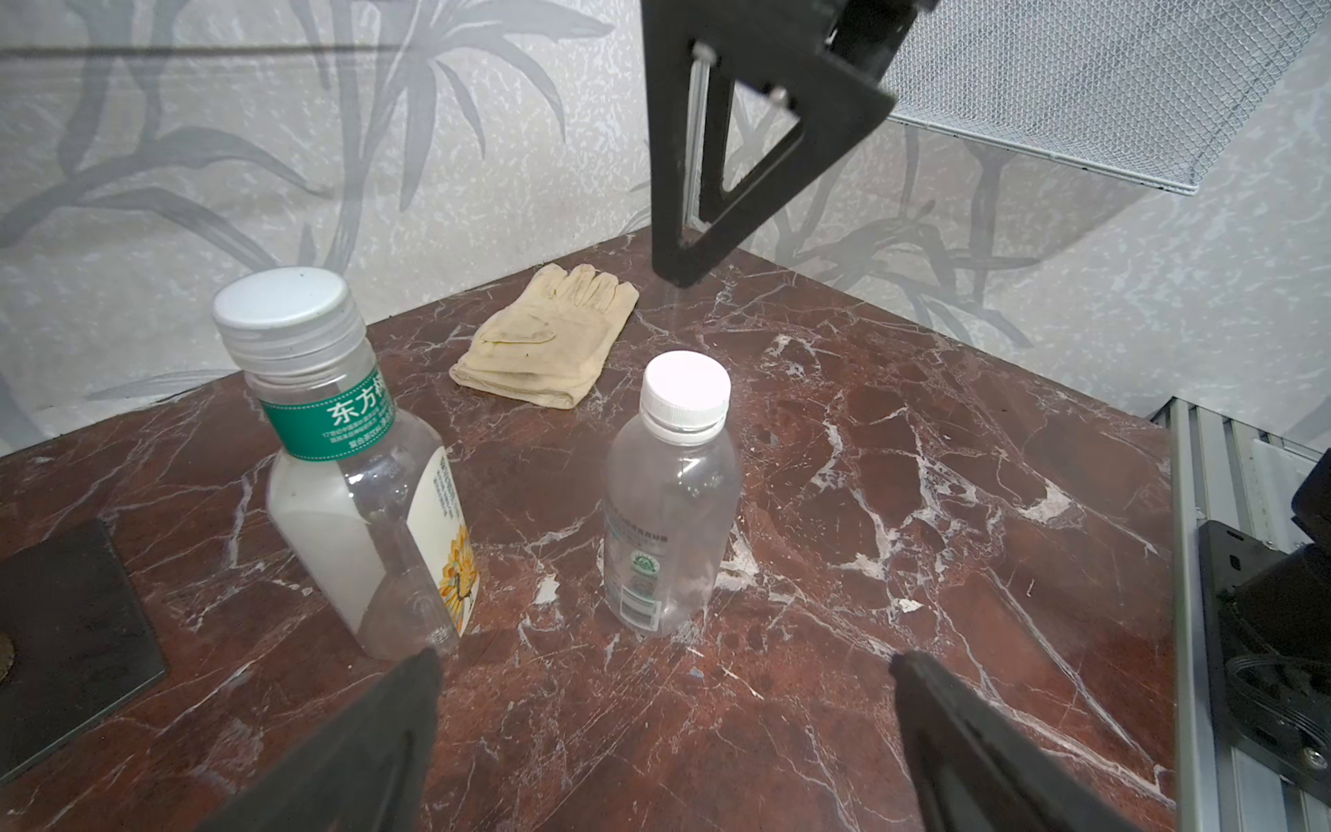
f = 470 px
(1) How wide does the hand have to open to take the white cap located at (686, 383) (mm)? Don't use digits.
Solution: Thirty-eight millimetres
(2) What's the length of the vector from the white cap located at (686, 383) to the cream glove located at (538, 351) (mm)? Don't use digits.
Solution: Three hundred twenty-two millimetres
